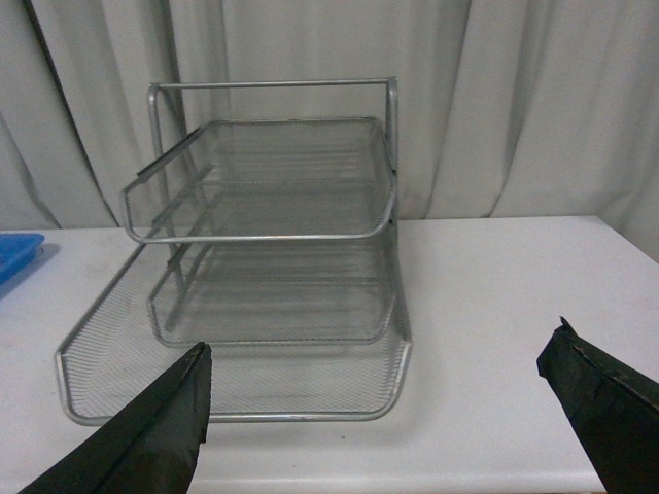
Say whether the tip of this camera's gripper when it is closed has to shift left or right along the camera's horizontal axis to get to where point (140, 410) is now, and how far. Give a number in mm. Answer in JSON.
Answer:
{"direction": "left", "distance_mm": 43}

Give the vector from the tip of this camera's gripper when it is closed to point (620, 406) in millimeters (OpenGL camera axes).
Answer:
(47, -7, 23)

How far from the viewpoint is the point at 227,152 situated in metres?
0.647

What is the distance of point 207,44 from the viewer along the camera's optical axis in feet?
1.842

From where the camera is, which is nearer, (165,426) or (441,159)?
(165,426)

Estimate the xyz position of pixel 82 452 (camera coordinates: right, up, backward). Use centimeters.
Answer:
(-4.0, -3.3, -6.6)

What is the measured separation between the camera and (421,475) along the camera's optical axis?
1.105 ft

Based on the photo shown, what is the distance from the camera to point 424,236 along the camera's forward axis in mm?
697

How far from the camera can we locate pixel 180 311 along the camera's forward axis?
0.524 m

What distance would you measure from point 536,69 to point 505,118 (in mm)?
78

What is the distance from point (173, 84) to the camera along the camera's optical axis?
581mm

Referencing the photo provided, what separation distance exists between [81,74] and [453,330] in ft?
2.063

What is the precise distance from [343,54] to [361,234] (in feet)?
1.138

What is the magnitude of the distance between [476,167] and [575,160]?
0.163 m

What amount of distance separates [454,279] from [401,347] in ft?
0.942

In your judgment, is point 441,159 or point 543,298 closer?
point 543,298

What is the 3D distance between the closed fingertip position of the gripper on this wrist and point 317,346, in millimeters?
382

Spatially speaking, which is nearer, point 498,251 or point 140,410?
point 140,410

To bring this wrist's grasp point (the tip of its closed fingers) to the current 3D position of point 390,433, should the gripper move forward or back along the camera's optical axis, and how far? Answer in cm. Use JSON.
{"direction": "forward", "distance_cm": 27.2}

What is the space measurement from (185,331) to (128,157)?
339 millimetres

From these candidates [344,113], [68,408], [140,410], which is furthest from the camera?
[344,113]

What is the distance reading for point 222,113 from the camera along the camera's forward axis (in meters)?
0.616

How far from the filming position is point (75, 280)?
1.986 ft

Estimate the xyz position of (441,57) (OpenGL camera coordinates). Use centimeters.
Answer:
(15.9, 27.9, -58.3)

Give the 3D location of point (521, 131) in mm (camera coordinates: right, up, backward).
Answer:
(300, 190, -639)

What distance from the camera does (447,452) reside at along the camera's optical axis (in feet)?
1.164

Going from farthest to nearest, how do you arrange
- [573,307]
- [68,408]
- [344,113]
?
[344,113]
[573,307]
[68,408]
